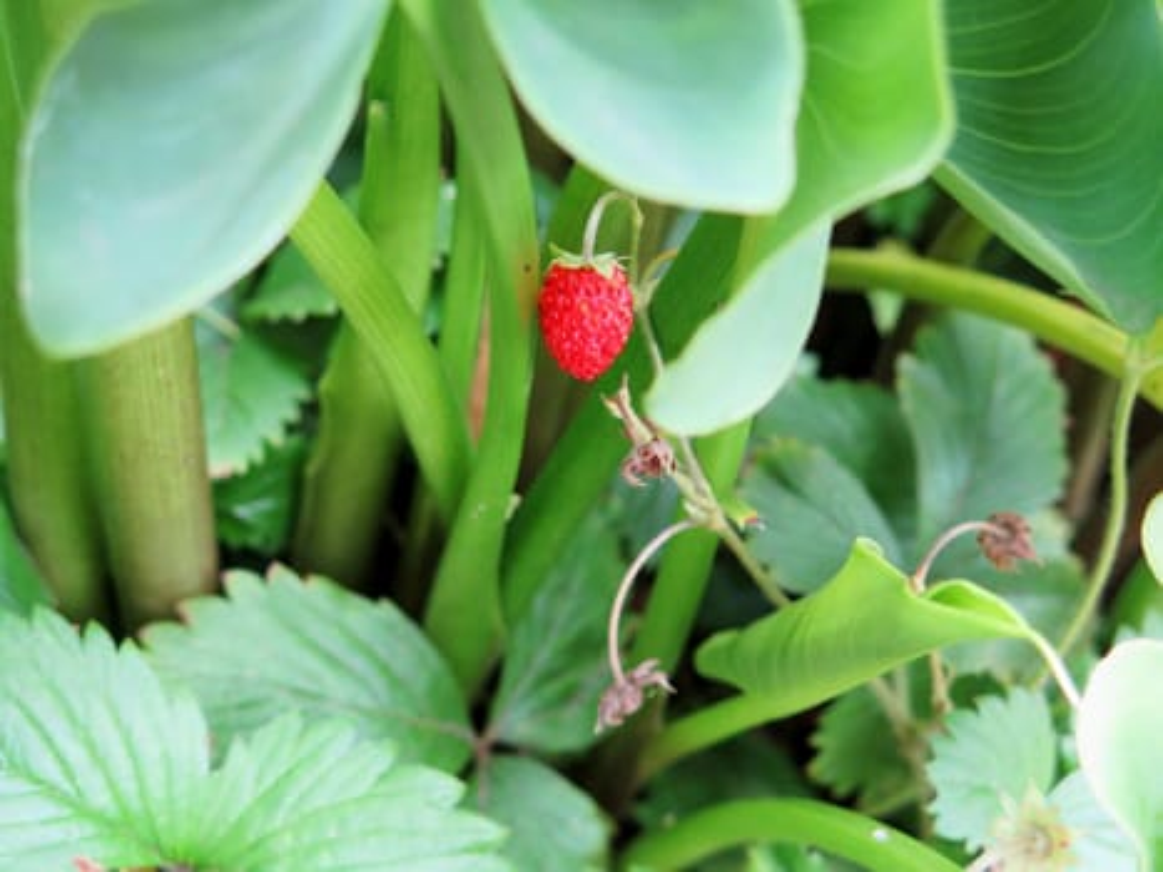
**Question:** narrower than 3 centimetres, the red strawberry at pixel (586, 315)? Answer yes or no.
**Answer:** Yes.

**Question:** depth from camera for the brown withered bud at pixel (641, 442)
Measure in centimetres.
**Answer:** The camera is 28.2 centimetres from the brown withered bud at pixel (641, 442).

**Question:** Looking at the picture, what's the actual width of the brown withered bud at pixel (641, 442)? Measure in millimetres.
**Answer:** About 7 millimetres, judging by the image.

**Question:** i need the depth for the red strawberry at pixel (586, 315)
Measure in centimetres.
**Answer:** The camera is 27.0 centimetres from the red strawberry at pixel (586, 315).

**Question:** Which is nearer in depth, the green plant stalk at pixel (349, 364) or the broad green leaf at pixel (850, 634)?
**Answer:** That's the broad green leaf.

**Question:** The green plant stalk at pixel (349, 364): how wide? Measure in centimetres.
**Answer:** Just about 1.3 centimetres.

